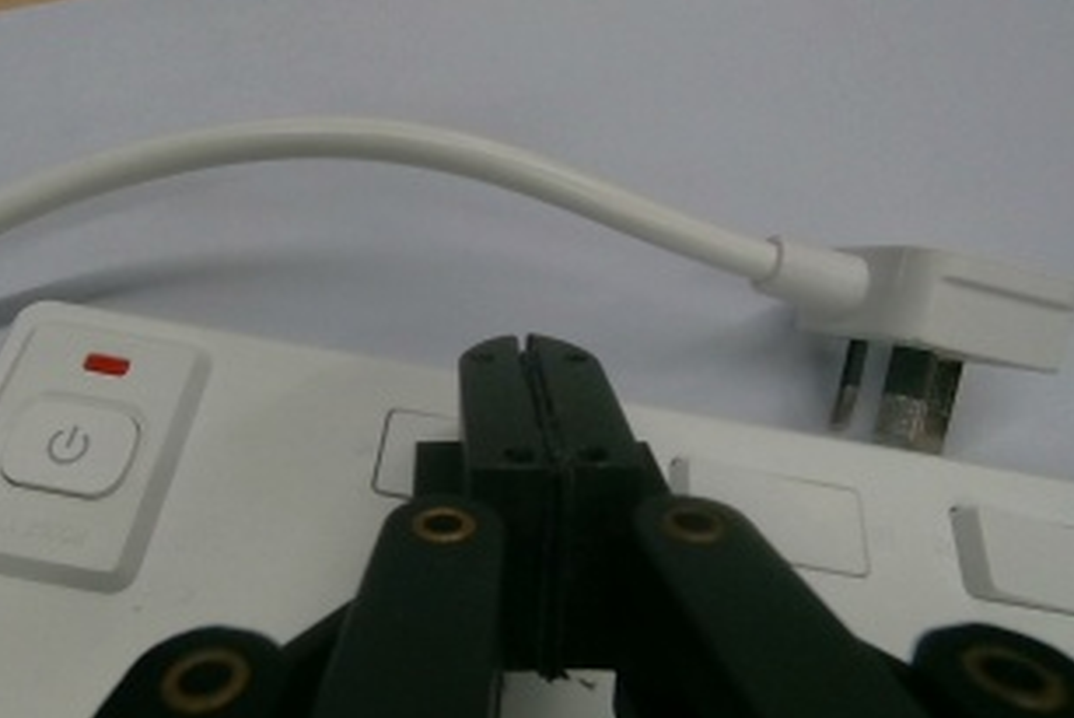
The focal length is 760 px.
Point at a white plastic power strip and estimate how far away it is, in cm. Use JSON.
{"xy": [169, 481], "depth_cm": 11.0}
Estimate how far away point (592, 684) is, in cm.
8.4
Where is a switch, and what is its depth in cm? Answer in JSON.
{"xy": [1040, 562], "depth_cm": 11.1}
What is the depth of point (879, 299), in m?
0.130
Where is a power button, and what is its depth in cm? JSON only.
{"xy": [71, 439], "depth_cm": 10.9}
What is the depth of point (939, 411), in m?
0.137
